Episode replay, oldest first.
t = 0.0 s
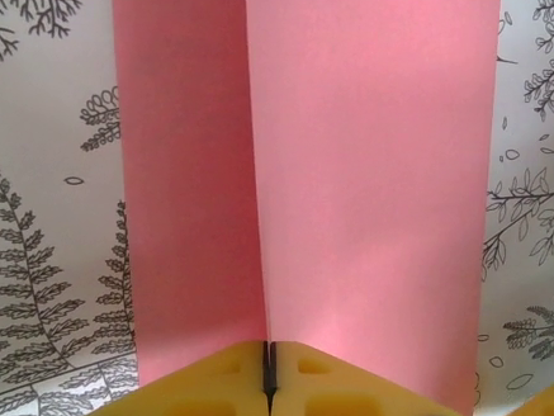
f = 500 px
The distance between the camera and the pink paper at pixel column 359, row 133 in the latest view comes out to 12cm.
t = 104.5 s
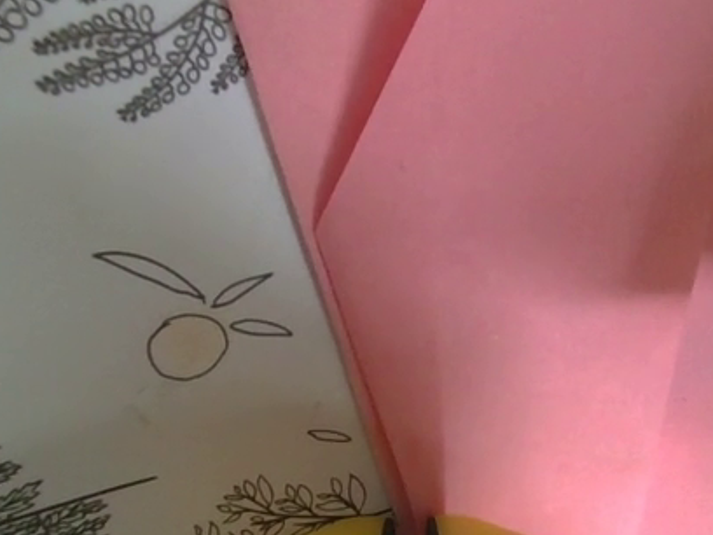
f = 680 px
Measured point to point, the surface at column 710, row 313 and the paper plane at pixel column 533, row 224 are 3cm apart.
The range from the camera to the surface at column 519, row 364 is 9cm.
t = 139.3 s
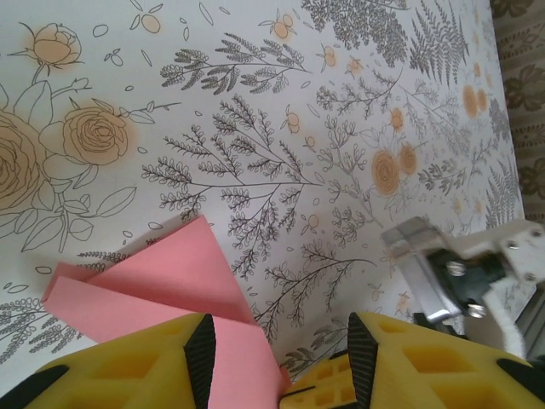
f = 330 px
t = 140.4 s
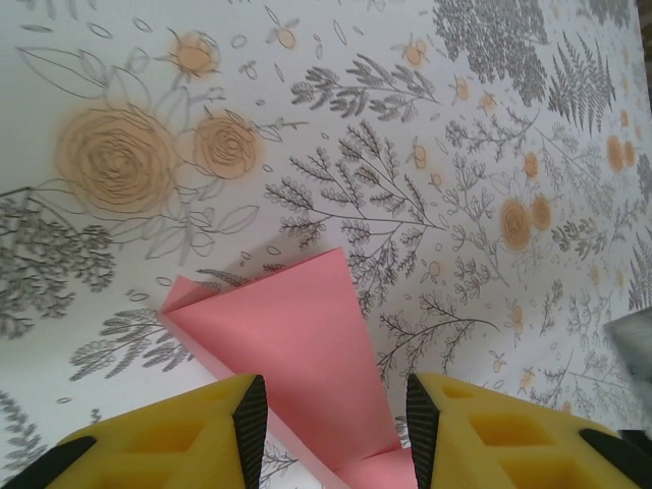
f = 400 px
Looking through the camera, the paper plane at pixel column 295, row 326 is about 17cm away.
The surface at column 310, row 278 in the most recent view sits 18cm from the camera.
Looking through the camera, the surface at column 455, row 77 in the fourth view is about 26cm away.
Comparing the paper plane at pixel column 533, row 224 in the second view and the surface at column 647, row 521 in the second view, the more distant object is the surface at column 647, row 521 in the second view.
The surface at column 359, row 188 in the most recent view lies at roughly 21cm from the camera.
